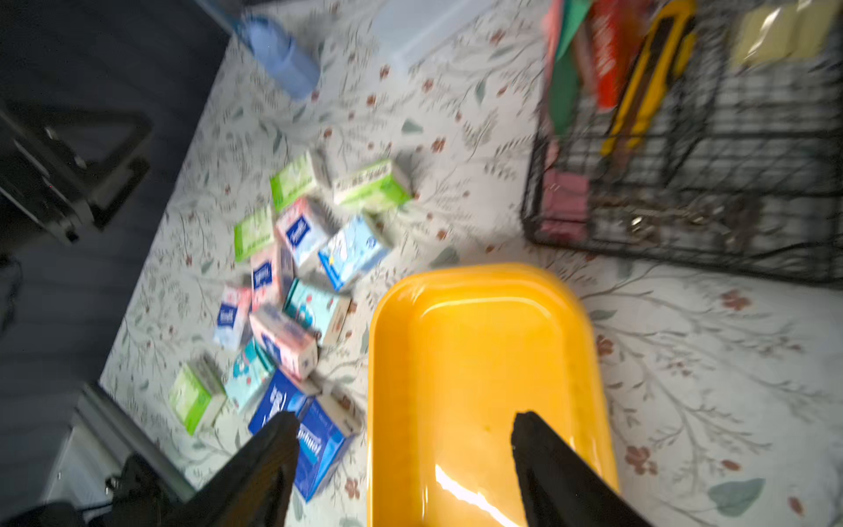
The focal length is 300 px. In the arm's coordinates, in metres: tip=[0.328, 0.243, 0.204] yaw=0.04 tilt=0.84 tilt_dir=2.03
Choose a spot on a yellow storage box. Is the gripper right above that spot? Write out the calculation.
Yellow storage box: pixel (483, 355)
Going straight down, the gripper lands at: (497, 380)
Error right in the image ≈ -0.012 m
Error up in the image ≈ 0.019 m
Image right, in the arm's axes = (cos(yaw), sin(yaw)) = (cos(0.04), sin(0.04)) = (0.999, 0.040)
Image up, in the arm's axes = (-sin(yaw), cos(yaw)) = (-0.040, 0.999)
Move = error right · image right + error up · image up = -0.012 · (0.999, 0.040) + 0.019 · (-0.040, 0.999) = (-0.013, 0.019) m
New position = tip + move = (0.328, 0.243) + (-0.013, 0.019) = (0.315, 0.262) m
Distance to move = √((-0.013)² + 0.019²) = 0.023 m
Lined up (within 0.02 m)? 0.023 ≥ 0.02, so no
